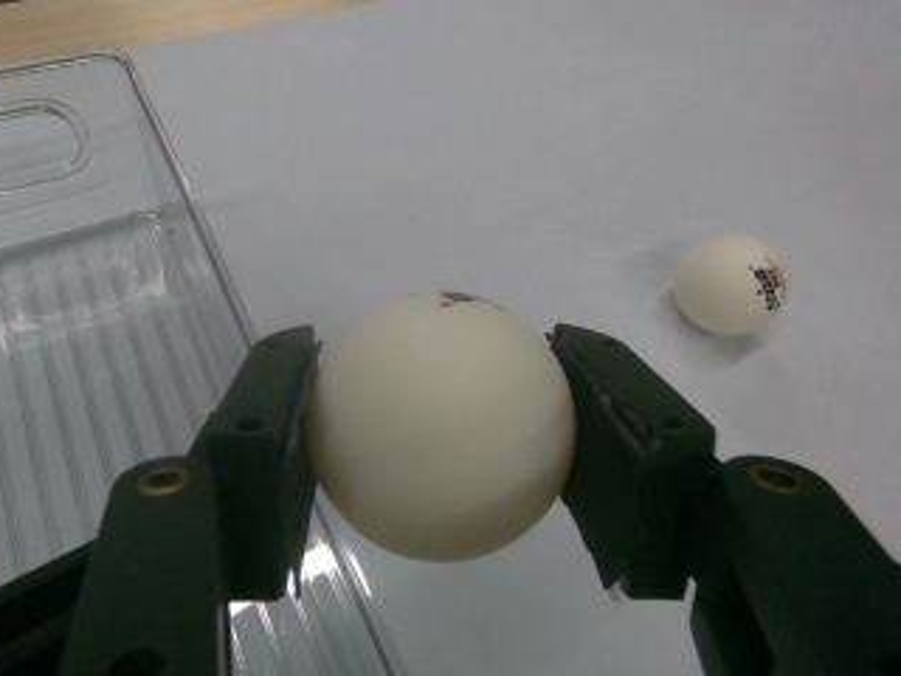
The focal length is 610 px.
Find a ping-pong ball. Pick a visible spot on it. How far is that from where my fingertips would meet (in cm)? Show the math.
Where the fingertips would meet: pixel (426, 378), depth ~ 11.4 cm
Ping-pong ball: pixel (733, 274), depth ~ 22.4 cm
Ahead = object depth - fingertip depth = 22.4 - 11.4 = 11.0 cm
Right of the fingertips ~ 12.2 cm
Down from the fingertips ~ -3.1 cm
Distance = sqrt(ahead**2 + right**2 + down**2) = sqrt(11.0**2 + 12.2**2 + (-3.1)**2) = 16.7 cm
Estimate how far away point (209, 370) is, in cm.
22.3
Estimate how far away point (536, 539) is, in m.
0.200
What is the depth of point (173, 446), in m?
0.206
